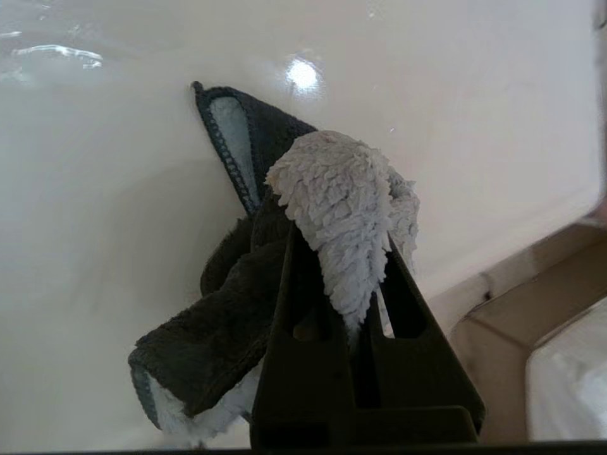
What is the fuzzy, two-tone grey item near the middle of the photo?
A plush cloth
From the camera, how far is pixel x=177, y=25 in millimetres?
The depth is 159 mm.
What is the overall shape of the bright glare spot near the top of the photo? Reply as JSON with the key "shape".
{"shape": "roundish"}
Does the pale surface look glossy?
Yes, it does.
Looking at this photo, what's the depth of the cream-white tabletop at x=59, y=240 in millimetres?
Its depth is about 158 mm.
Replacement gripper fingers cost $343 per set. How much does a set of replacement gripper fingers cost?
A set of replacement gripper fingers costs $343.
How far is pixel x=115, y=250 from me, looking through this camera in millimetres?
It's roughly 165 mm from the lens.
How far from the camera would you say pixel x=324, y=50 is in millimetres?
That's 181 mm.
